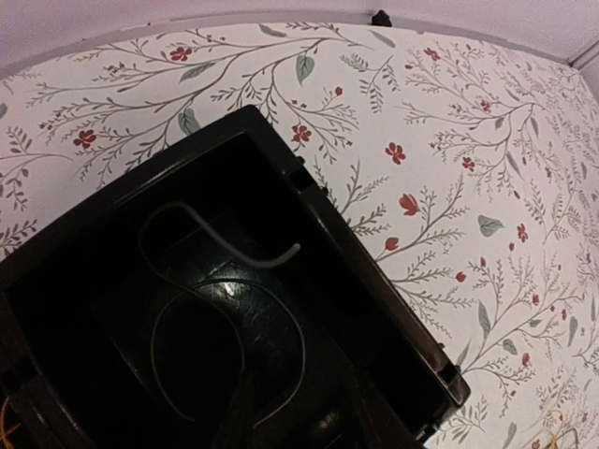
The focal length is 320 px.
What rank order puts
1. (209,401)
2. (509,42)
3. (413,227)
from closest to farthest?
1. (209,401)
2. (413,227)
3. (509,42)

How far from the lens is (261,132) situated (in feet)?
0.35

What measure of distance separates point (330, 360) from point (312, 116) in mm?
157

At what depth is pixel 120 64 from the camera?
19.0 centimetres

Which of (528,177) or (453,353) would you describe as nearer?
(453,353)

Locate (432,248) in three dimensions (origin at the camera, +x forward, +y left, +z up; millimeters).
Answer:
(205, -94, -19)

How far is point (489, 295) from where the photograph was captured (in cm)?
20.7

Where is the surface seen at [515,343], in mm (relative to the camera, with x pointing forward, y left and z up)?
(201, -175, -99)

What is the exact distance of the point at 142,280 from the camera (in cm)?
15.2

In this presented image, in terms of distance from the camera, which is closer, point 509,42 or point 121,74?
point 121,74

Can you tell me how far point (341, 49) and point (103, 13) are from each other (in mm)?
206

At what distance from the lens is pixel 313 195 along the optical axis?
10.5 cm

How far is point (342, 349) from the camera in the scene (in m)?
0.17

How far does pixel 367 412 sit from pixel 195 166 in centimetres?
9.1

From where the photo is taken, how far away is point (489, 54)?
1.020 ft

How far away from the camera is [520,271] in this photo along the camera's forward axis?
0.728 ft

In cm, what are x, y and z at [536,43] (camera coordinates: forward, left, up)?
(38.3, -41.4, 30.5)

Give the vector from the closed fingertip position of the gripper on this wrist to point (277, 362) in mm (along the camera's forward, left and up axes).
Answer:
(64, 10, -23)

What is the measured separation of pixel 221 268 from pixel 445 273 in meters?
0.15

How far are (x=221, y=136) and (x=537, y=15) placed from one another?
1.725ft

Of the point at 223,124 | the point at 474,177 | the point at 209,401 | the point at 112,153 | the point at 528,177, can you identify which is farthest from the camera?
the point at 528,177

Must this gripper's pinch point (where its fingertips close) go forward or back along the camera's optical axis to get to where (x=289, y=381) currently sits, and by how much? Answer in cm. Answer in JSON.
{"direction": "forward", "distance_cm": 6.2}

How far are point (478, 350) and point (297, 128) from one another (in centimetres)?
20.3

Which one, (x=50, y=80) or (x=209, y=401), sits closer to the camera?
(x=209, y=401)

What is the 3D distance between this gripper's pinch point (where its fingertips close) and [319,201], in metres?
0.06

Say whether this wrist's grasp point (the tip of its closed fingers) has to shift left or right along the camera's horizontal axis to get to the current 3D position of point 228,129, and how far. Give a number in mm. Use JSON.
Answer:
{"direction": "left", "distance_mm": 24}

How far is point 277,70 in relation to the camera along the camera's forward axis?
0.22 metres
